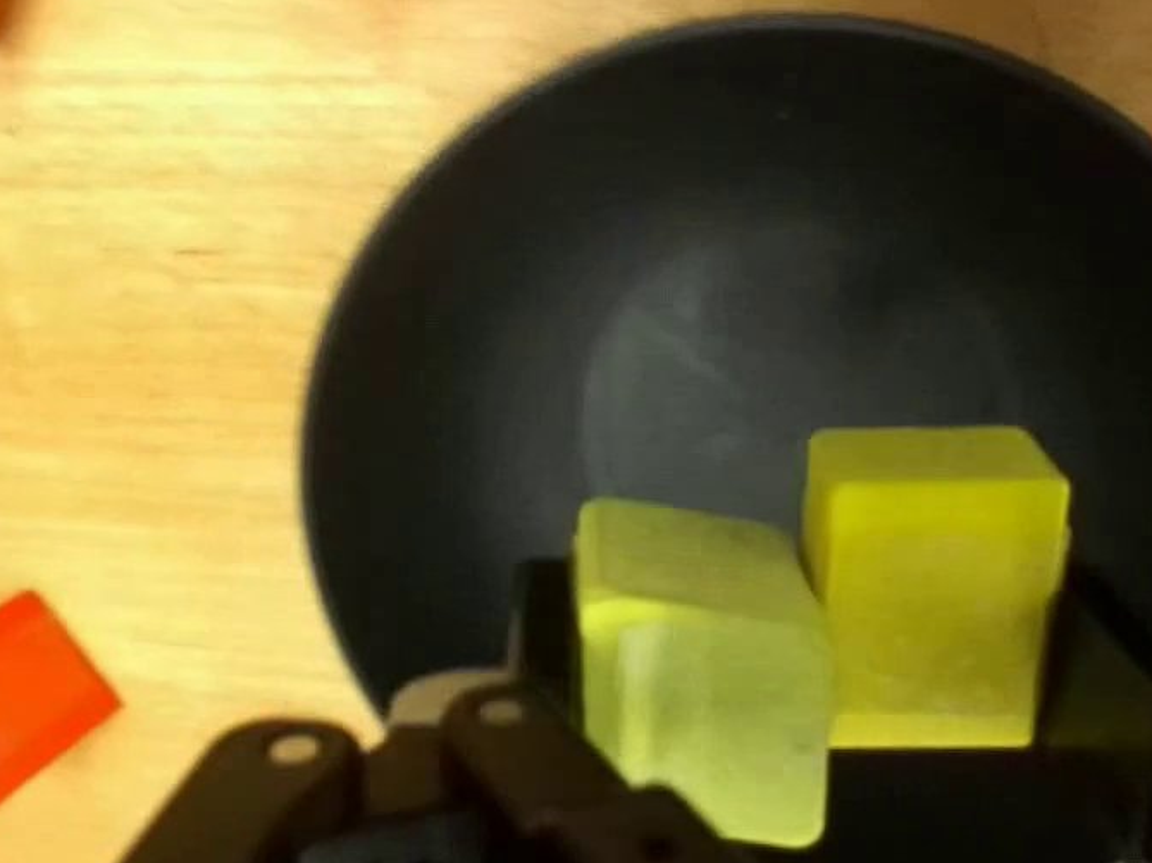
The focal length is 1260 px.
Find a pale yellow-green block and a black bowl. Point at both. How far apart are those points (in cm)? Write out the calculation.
Pale yellow-green block: at (708, 665), depth ≈ 14.4 cm
Black bowl: at (792, 226), depth ≈ 24.9 cm
Offset in the image plane ≈ 7.9 cm
Depth offset = 24.9 - 14.4 = 10.5 cm
Distance = √(offset in the image plane² + depth offset²) = √(7.9² + 10.5²) = 13.1 cm
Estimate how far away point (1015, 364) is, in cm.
24.7
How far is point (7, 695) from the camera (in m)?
0.324
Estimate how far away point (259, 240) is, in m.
0.279
